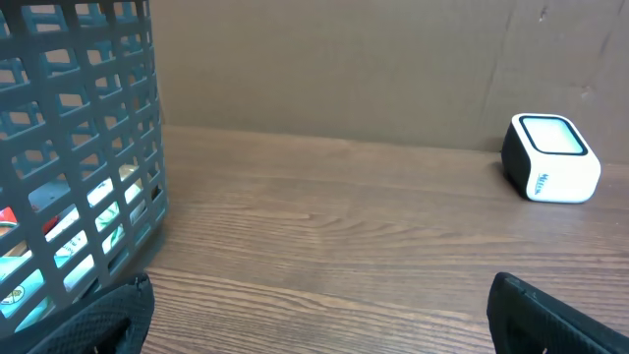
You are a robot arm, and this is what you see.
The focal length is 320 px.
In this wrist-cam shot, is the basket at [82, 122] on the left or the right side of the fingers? left
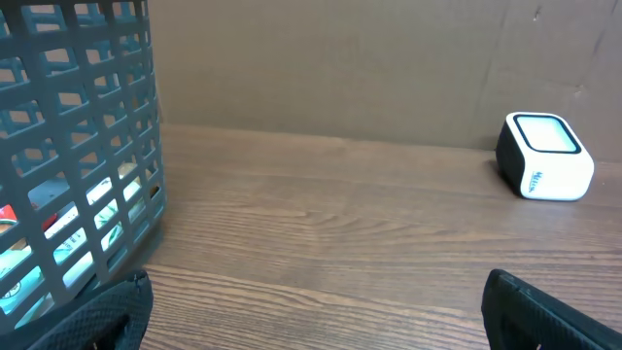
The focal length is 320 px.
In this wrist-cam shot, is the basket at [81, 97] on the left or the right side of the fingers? left
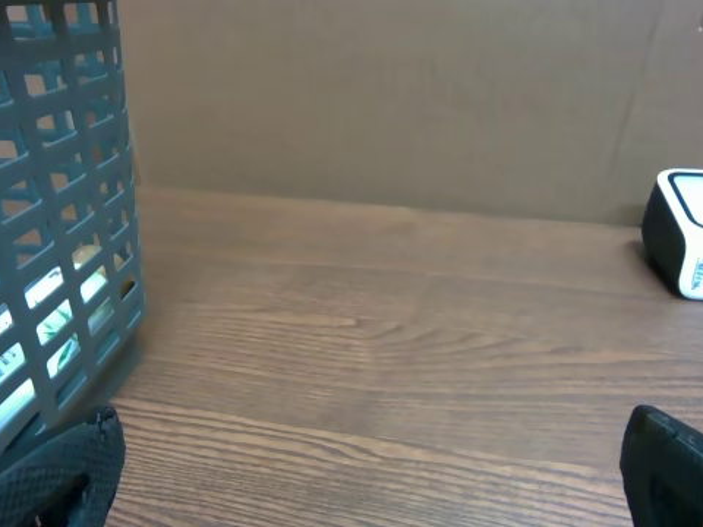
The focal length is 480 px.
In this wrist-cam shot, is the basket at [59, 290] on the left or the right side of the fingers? left
